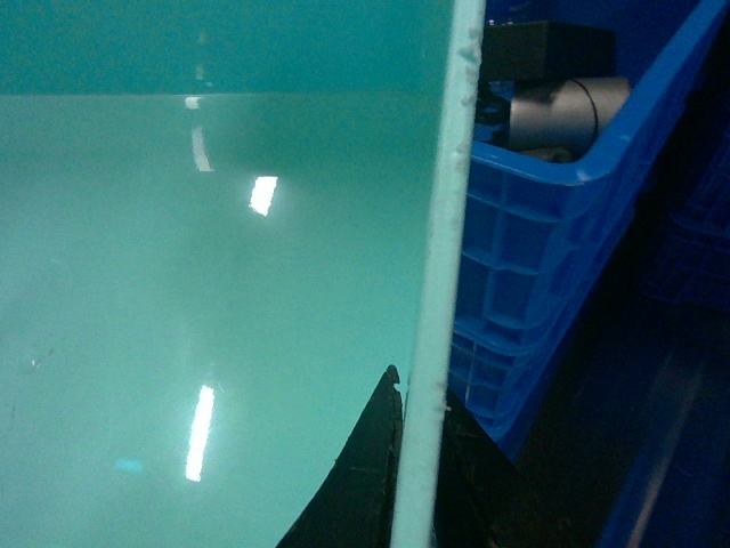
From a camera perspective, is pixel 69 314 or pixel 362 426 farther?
pixel 69 314

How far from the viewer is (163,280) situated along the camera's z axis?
16.7 cm

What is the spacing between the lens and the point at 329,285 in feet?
0.51

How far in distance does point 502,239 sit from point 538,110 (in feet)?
0.81

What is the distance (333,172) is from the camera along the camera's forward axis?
162 mm

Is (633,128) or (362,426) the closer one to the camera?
(362,426)

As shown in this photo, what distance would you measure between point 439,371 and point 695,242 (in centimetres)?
76.5

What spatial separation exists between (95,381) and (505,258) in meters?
0.22

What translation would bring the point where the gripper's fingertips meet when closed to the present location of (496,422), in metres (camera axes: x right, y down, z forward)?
(0.113, 0.115, 0.349)

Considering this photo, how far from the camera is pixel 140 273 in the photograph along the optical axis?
0.555 ft

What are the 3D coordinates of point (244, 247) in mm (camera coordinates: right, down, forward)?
(-46, -13, 164)

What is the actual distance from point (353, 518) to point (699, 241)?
773 mm

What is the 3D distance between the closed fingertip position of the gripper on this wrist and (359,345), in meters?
0.05

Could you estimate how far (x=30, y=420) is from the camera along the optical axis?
0.17m

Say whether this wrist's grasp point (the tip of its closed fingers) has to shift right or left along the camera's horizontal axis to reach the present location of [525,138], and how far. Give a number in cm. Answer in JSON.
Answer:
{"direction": "right", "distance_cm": 14.7}

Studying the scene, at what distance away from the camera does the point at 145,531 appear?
5.88 inches

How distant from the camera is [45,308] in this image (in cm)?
17.3

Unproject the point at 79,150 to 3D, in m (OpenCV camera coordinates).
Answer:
(-0.118, -0.053, 0.182)

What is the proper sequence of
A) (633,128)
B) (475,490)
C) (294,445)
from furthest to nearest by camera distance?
(633,128)
(294,445)
(475,490)

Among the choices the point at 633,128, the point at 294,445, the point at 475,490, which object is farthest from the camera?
the point at 633,128

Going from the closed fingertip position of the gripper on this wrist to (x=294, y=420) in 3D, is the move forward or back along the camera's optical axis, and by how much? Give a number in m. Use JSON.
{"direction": "forward", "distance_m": 0.046}

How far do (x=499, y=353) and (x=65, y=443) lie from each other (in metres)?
0.29

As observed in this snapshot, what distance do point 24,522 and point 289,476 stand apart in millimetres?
95

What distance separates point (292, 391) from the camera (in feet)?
0.49

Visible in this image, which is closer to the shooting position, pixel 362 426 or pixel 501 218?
pixel 362 426

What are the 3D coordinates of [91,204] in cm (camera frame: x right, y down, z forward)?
(-11.0, -3.1, 17.8)

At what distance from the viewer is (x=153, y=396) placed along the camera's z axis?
0.520 ft
